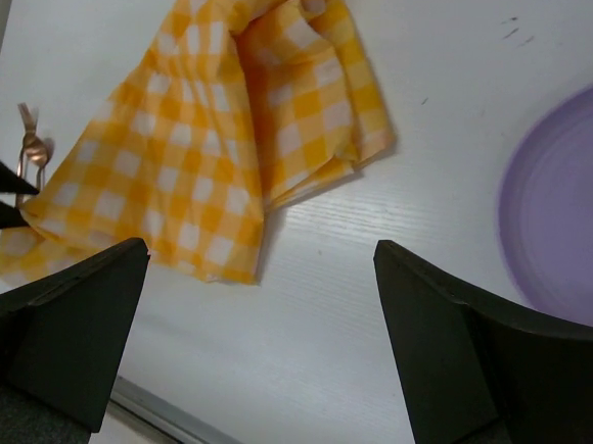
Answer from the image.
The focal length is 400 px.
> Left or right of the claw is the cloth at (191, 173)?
left
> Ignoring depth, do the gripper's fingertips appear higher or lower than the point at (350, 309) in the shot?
higher
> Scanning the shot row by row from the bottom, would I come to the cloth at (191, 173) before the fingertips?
no
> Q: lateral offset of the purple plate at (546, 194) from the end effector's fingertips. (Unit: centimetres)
20.0cm right
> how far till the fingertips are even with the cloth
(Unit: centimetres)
22.1cm
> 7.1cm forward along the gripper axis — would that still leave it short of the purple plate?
yes
